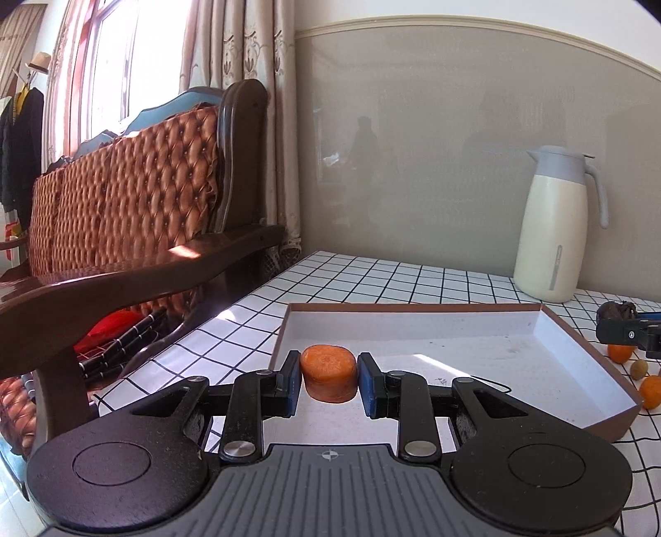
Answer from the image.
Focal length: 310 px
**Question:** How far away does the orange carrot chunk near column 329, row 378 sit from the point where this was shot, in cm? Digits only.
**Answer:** 12.9

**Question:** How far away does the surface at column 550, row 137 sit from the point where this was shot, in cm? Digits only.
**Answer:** 46.0

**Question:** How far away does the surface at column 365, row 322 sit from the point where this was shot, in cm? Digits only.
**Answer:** 34.7

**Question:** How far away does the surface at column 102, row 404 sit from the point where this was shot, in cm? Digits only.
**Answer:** 22.9

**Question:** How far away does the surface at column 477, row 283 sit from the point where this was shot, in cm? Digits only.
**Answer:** 53.2

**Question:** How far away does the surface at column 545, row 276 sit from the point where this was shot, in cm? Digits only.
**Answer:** 43.9

